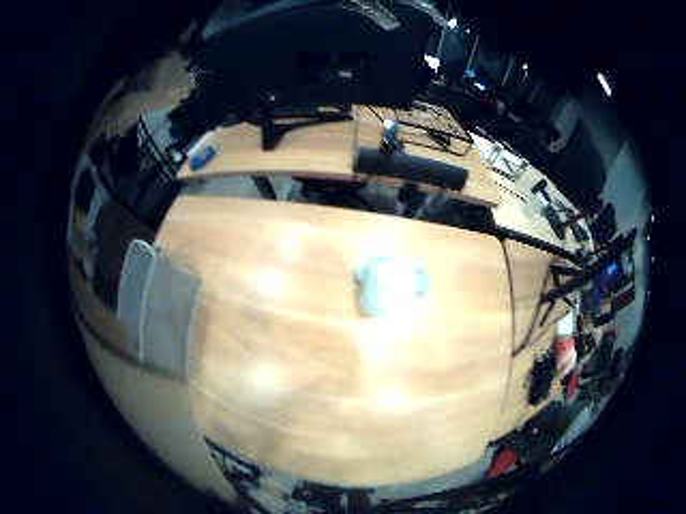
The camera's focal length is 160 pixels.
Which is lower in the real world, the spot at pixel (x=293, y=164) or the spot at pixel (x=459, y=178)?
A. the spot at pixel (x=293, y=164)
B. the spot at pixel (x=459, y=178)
A. the spot at pixel (x=293, y=164)

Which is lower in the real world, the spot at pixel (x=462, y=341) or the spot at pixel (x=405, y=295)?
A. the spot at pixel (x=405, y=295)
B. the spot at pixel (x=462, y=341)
B. the spot at pixel (x=462, y=341)

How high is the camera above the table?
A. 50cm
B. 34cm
B. 34cm

